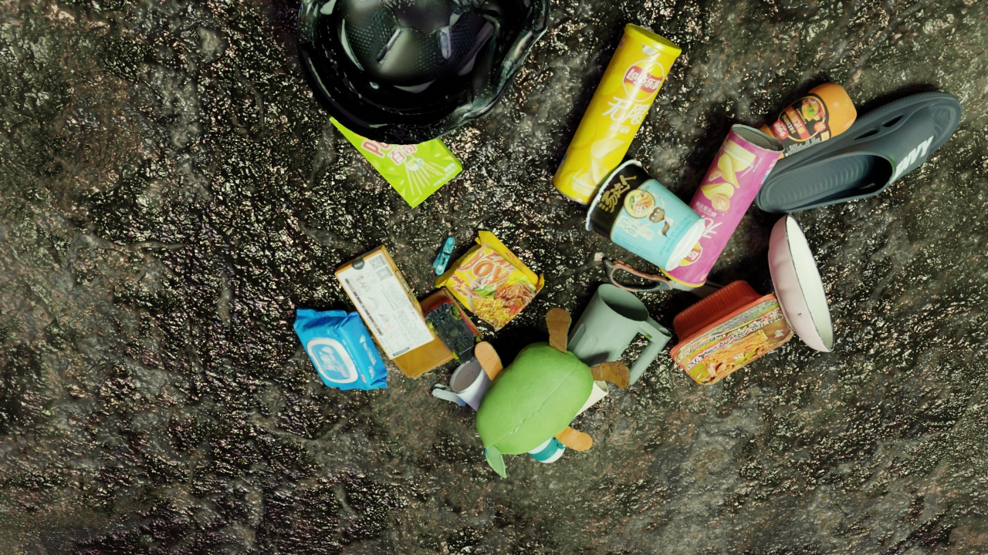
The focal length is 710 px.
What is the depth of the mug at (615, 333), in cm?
102.5
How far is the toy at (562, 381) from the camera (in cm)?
101.1
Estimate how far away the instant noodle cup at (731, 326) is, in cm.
103.0
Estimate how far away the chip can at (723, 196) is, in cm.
91.7
